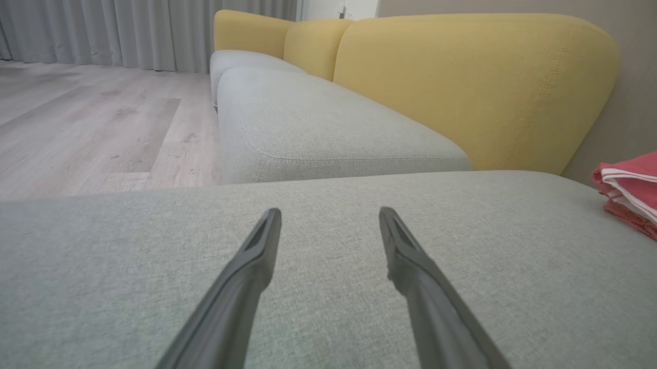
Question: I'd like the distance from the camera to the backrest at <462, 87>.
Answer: I'd say 69.1 cm.

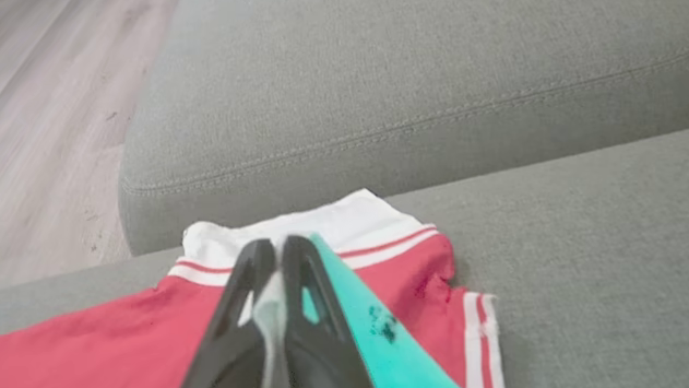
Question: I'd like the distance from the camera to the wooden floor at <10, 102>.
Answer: I'd say 160.6 cm.

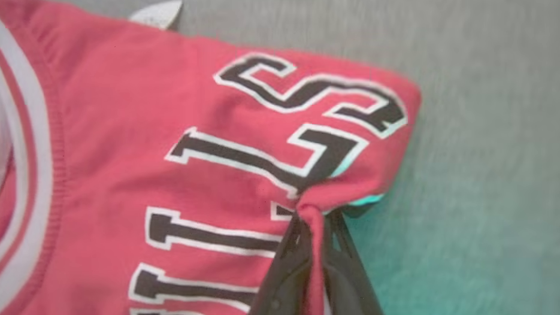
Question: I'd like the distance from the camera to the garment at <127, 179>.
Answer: I'd say 13.1 cm.

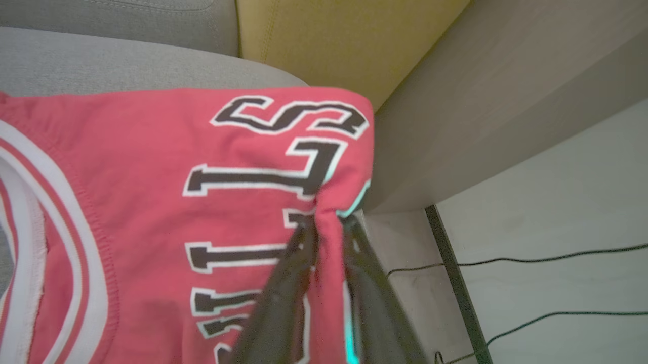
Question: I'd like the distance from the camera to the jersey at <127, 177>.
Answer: I'd say 13.1 cm.

